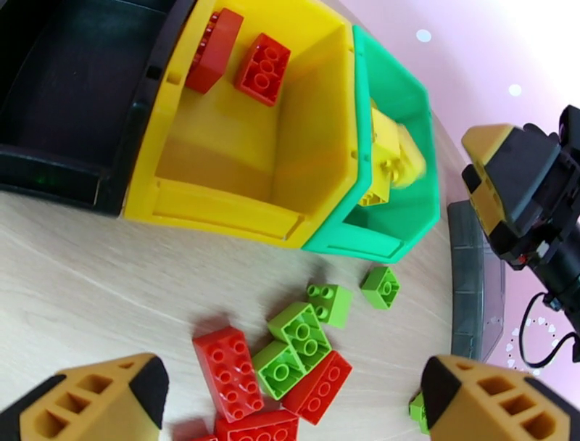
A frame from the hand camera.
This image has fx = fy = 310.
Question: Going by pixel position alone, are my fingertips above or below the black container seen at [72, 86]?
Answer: below

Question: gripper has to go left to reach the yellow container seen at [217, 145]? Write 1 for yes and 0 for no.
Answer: 1

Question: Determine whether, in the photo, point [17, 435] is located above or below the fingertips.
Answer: below

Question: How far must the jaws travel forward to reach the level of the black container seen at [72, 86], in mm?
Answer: 110 millimeters

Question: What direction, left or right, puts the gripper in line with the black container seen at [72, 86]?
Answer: left

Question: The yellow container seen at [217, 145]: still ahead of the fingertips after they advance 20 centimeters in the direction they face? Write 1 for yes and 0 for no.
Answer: 0

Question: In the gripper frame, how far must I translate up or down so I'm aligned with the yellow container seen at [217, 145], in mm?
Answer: 40 millimeters up

